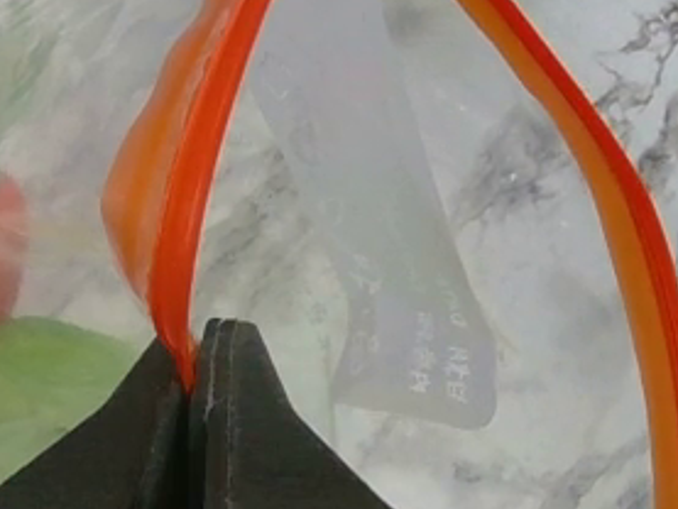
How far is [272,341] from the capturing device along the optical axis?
0.419 m

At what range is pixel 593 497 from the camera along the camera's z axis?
1.480 feet

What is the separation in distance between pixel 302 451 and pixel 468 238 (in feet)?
1.249

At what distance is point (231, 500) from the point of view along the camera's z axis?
0.276ft

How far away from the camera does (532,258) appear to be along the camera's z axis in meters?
0.482

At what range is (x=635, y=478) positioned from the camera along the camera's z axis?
46.4cm

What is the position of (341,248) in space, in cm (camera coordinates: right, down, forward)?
(0.0, -0.3, 43.2)

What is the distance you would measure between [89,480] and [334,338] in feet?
1.130

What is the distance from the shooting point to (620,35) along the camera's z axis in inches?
21.75

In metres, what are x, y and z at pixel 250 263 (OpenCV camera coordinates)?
(-0.036, 0.003, 0.427)

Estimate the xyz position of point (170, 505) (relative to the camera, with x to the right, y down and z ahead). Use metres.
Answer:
(-0.014, 0.020, 0.085)

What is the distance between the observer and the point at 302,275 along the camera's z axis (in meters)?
0.434

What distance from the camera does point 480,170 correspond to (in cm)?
48.7

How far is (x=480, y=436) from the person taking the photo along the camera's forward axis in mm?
441
